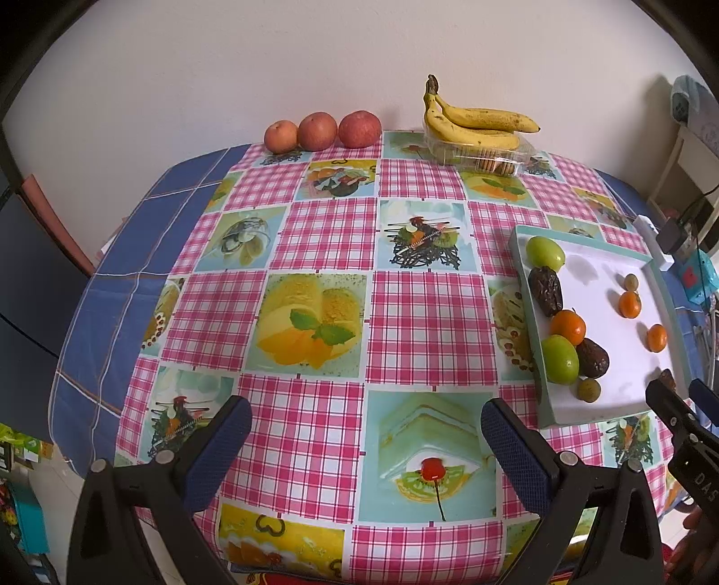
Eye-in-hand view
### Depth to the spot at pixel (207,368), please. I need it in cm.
25.3 centimeters

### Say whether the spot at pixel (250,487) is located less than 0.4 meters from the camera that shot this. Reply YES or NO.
YES

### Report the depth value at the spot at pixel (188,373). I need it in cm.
25.1 centimeters

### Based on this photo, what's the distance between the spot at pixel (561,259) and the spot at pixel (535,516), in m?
0.267 meters

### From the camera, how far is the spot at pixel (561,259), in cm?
25.1 centimeters

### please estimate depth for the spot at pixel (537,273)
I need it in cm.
24.8 centimeters

